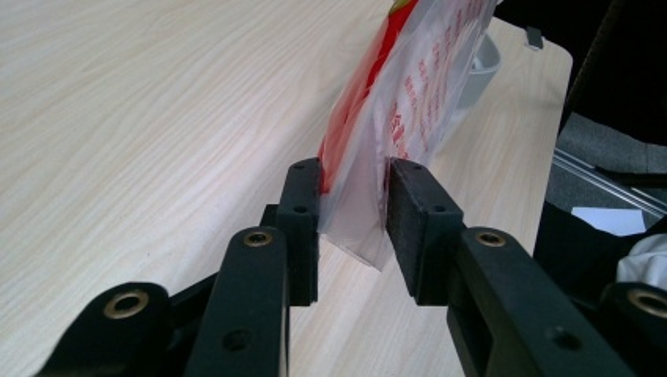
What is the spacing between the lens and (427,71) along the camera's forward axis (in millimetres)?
127

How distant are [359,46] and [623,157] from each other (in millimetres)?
1445

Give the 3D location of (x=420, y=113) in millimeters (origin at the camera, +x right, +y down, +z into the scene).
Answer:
(35, -30, 136)

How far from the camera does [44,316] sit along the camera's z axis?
0.206 metres

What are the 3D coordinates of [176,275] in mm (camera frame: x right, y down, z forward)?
(-106, 59, 231)

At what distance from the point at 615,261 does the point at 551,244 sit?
66 mm

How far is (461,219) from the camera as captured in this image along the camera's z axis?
0.080 metres

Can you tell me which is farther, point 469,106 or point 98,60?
point 98,60

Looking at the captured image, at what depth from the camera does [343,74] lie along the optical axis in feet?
1.214

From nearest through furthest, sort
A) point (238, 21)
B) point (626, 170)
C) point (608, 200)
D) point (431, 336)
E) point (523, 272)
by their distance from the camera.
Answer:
1. point (523, 272)
2. point (431, 336)
3. point (238, 21)
4. point (608, 200)
5. point (626, 170)

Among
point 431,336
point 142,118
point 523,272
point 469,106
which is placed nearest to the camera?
point 523,272

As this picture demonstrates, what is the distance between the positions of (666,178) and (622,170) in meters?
0.148

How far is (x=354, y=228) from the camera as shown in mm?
108

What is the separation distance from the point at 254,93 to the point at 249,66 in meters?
0.040

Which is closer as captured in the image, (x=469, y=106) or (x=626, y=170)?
(x=469, y=106)

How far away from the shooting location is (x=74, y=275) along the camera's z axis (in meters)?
0.221

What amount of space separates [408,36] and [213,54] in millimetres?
304

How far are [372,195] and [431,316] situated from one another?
174 millimetres

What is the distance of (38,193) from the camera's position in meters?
0.245

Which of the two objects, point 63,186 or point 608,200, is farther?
point 608,200

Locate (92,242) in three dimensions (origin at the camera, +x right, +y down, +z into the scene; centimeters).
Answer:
(-16.6, 3.7, 23.4)

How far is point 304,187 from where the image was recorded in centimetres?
9.4

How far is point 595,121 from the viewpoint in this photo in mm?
1288
